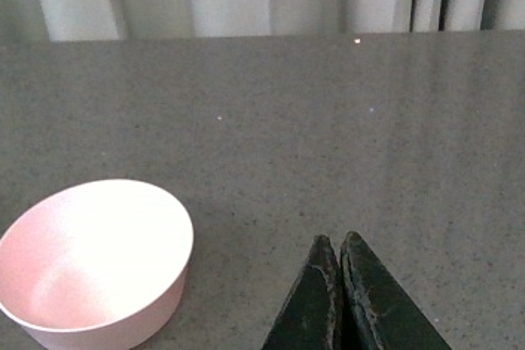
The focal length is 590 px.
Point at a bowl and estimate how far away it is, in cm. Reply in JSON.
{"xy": [89, 267], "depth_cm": 40.4}
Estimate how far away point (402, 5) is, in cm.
68.5
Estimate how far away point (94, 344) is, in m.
0.333
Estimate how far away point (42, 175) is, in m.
0.495
